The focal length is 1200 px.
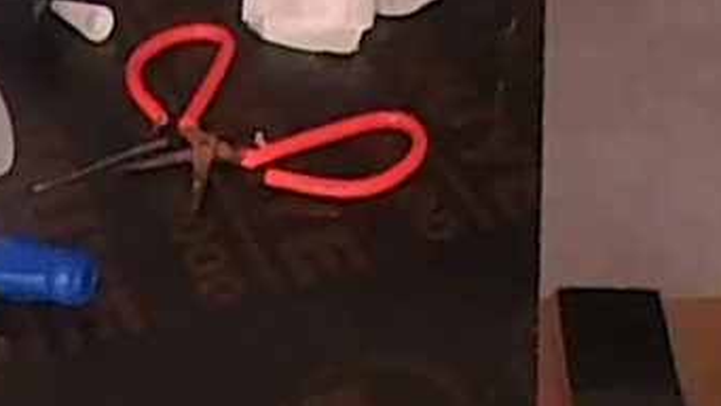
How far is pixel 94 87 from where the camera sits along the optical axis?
487 millimetres

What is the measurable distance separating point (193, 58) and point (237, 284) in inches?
5.17

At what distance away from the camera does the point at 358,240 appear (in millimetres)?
427

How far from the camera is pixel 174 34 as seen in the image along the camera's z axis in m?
0.503

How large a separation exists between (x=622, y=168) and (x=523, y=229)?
3.758ft

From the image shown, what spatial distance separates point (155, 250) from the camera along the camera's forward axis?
421 millimetres

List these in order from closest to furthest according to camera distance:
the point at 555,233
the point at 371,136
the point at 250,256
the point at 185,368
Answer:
the point at 185,368
the point at 250,256
the point at 371,136
the point at 555,233

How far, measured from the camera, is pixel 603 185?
1512mm

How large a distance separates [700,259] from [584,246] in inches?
6.03

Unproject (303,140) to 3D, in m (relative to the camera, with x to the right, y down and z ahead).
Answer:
(-0.022, -0.024, 0.458)

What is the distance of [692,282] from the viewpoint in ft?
5.013

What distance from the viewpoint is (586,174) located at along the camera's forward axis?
59.21 inches

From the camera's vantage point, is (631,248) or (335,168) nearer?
(335,168)

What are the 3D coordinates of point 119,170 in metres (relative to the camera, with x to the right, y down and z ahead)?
(-0.091, -0.012, 0.449)

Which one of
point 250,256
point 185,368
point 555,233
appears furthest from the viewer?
point 555,233

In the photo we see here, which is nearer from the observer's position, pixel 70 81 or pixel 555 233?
pixel 70 81

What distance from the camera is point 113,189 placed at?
1.441 feet

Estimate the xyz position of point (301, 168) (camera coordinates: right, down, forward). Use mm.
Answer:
(-22, -13, 449)

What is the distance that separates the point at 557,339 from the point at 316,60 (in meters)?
0.397

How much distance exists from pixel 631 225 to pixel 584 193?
0.072m

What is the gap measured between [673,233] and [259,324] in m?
1.194

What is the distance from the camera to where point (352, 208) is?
439mm

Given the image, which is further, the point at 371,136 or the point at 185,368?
the point at 371,136
